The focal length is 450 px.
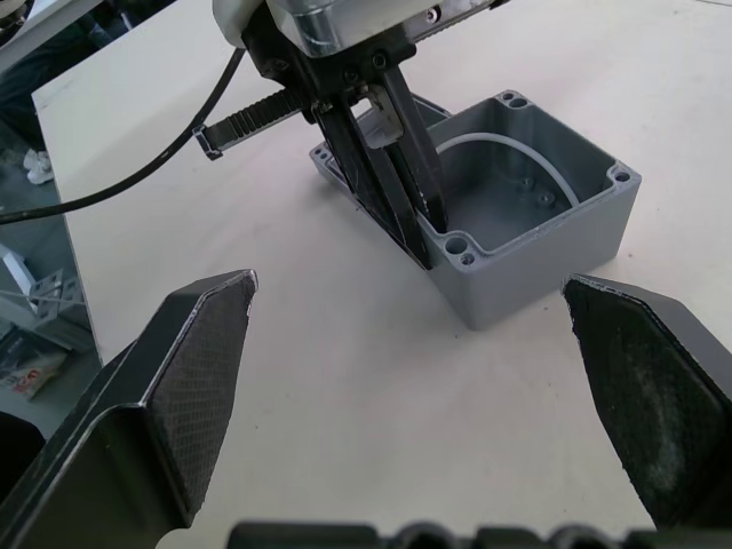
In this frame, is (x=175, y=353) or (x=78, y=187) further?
(x=78, y=187)

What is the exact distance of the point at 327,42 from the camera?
0.094m

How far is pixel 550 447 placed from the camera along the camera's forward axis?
14.5 cm

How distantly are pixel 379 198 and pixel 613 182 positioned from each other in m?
0.080

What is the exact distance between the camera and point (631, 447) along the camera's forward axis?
7.7 cm

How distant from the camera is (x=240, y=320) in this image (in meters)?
0.097

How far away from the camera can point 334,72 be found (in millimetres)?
138

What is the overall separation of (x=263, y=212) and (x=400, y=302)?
0.121 metres

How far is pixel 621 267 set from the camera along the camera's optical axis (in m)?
0.174

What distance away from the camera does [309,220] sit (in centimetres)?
25.6

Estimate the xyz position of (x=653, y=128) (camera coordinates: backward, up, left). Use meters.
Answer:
(-0.209, 0.069, -0.137)

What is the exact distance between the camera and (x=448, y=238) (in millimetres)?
155

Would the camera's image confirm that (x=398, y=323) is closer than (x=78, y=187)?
Yes

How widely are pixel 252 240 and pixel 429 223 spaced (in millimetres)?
137

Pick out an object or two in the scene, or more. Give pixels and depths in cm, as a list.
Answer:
- box (515, 219): 20.0 cm

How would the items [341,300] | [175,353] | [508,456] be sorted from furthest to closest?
1. [341,300]
2. [508,456]
3. [175,353]

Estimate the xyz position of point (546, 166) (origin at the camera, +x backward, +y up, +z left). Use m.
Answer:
(-0.178, 0.043, -0.073)

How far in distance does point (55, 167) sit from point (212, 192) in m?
0.228
